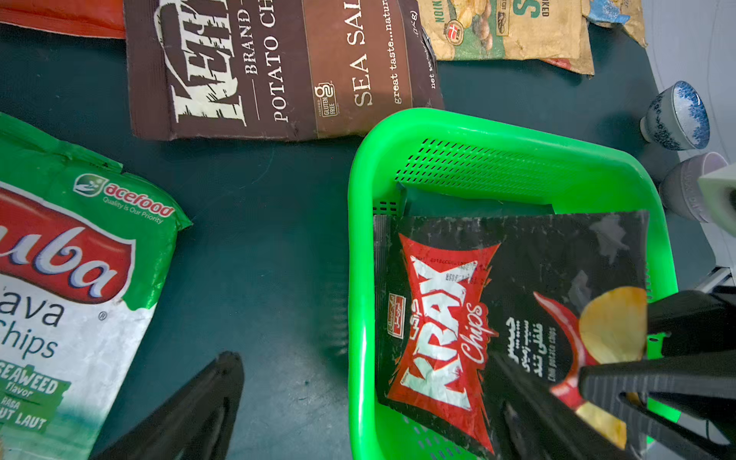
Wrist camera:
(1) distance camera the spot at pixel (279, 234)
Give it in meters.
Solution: 0.240 meters
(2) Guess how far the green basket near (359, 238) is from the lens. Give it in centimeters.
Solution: 16.5 centimeters
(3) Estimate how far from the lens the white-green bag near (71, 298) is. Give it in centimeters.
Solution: 17.2 centimeters
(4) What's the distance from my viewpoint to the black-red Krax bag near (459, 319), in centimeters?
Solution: 19.5 centimeters
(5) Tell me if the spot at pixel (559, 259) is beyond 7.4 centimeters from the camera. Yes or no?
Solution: yes
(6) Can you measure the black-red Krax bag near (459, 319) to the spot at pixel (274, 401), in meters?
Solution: 0.170 meters
